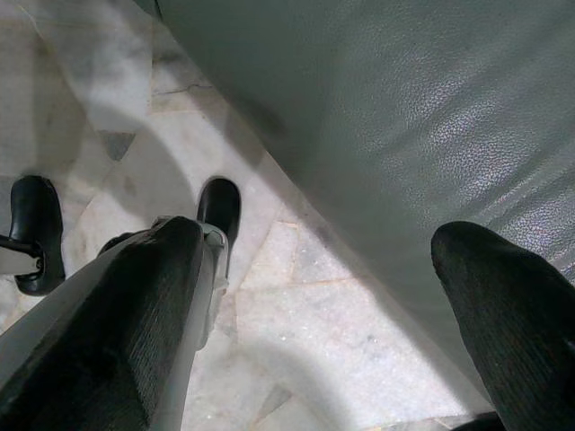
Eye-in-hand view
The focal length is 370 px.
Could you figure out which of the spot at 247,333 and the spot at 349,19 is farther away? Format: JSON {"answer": "spot at 247,333"}
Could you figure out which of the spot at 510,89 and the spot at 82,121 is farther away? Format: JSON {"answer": "spot at 82,121"}
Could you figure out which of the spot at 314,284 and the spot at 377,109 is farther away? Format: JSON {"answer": "spot at 314,284"}
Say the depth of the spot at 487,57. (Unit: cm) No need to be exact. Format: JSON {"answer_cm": 19}
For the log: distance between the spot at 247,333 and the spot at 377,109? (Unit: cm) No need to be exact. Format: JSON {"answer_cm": 59}
